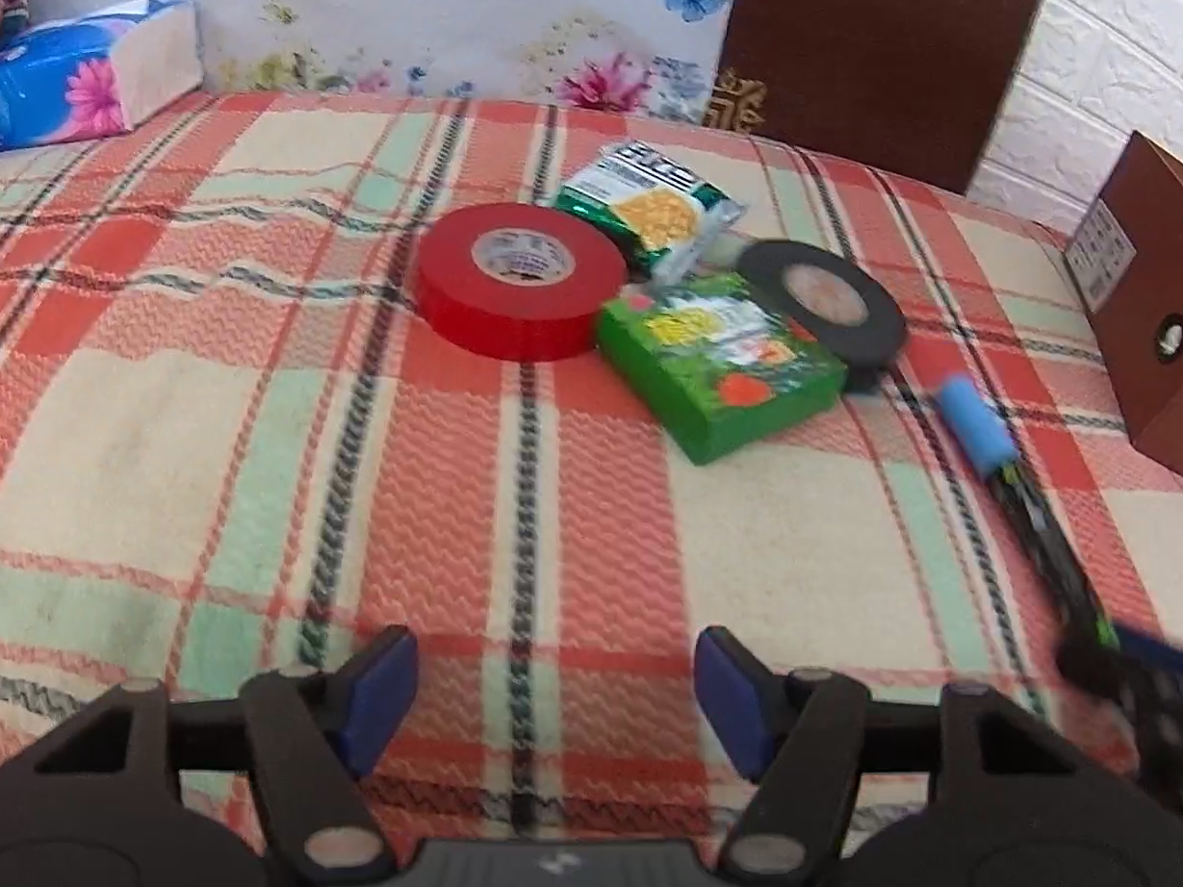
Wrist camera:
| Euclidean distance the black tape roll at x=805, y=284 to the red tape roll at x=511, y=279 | 11.9 centimetres |
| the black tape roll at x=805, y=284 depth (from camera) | 26.7 centimetres |
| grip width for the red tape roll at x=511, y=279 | 6.6 centimetres |
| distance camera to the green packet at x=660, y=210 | 26.4 centimetres |
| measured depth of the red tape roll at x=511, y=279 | 23.5 centimetres |
